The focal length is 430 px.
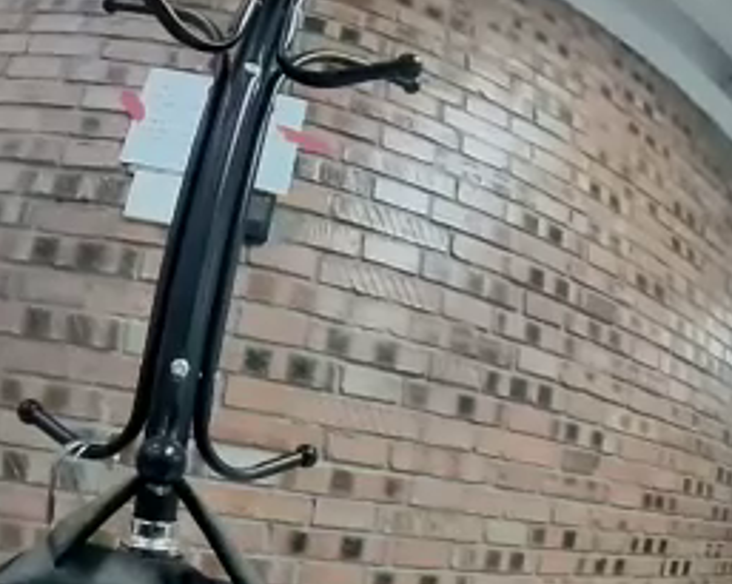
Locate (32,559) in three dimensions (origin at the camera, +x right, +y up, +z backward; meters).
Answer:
(-0.156, -0.112, -0.135)

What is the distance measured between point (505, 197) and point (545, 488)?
62.0cm

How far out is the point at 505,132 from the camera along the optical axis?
1.00 meters

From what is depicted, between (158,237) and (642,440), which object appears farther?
(642,440)

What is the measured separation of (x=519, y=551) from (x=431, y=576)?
21.9 centimetres

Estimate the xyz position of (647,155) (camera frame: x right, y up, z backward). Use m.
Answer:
(0.804, 0.441, -1.224)

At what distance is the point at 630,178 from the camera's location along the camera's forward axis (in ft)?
3.79

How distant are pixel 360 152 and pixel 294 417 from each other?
1.665ft

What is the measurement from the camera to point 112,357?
0.60 metres

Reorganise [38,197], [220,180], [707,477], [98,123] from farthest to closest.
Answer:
[707,477], [98,123], [38,197], [220,180]

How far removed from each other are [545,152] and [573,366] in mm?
496

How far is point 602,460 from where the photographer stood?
905mm

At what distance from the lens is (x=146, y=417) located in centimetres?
26.4

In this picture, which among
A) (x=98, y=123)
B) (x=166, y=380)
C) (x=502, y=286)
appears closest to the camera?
(x=166, y=380)

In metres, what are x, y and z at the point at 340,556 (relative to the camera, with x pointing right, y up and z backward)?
(-0.036, -0.449, -0.640)

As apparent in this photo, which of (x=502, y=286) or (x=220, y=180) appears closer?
(x=220, y=180)

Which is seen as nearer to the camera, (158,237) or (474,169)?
(158,237)

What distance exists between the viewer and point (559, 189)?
40.40 inches

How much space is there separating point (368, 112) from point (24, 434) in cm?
84.3

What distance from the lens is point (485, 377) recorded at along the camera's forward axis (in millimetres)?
829

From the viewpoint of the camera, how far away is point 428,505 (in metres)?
0.72

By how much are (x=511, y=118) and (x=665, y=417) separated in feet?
2.72

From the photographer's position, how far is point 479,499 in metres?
0.76
